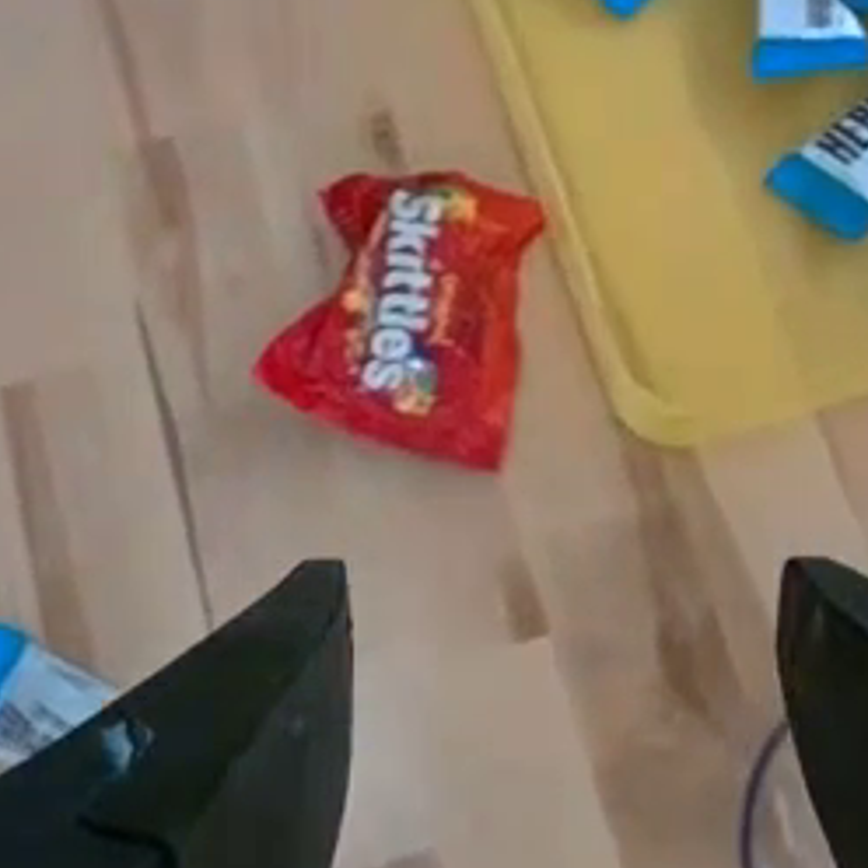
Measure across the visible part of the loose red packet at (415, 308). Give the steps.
Real span ~ 7.8 cm
Edges: (372, 437), (460, 175)
Apparent span = sqrt((460 - 372)**2 + (437 - 175)**2) = 276 px
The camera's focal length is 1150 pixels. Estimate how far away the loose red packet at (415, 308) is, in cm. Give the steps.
Distance from the camera = focal length * real span / apparent span = 1150 * 7.8 / 276 = 32.5 cm
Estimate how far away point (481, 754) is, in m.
0.294
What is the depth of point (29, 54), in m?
0.353
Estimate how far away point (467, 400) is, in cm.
31.0
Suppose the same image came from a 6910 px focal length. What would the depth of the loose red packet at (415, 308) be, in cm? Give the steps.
Distance from the camera = focal length * real span / apparent span = 6910 * 7.8 / 276 = 195.3 cm
